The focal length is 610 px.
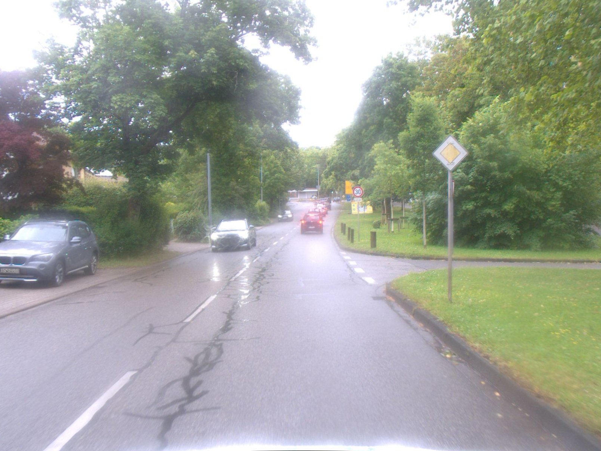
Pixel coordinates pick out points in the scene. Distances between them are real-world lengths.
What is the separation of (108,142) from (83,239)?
8.05 meters

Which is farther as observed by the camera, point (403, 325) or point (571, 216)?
point (571, 216)

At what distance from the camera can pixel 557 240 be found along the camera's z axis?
28695mm

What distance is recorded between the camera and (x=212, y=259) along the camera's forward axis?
918 inches

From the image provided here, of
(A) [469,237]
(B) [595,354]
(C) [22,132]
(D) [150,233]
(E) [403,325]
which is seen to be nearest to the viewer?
(B) [595,354]

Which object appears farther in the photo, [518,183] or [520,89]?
[518,183]

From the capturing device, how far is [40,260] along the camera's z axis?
14.6 meters

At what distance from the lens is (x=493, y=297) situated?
10236 millimetres

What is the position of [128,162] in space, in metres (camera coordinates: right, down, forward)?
(-6.47, -2.27, 22.78)

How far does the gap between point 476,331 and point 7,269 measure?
37.9 ft

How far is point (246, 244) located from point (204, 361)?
23155mm

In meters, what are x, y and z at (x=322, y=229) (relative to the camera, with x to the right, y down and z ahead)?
(1.68, 0.30, 46.76)

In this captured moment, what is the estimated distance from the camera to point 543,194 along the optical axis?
2915 cm

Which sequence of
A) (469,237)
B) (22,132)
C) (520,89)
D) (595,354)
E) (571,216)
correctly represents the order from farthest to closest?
(469,237) → (571,216) → (22,132) → (520,89) → (595,354)

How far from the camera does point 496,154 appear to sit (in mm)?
29421

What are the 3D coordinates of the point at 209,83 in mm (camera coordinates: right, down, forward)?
(-3123, -4639, 20781)

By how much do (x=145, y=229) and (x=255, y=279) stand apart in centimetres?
915

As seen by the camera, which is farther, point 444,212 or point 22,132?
point 444,212

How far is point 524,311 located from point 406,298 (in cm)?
240

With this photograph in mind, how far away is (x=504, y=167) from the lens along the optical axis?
3008cm

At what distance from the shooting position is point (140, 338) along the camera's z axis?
26.1 ft

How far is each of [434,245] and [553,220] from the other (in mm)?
5754

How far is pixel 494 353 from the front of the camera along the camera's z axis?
6365mm
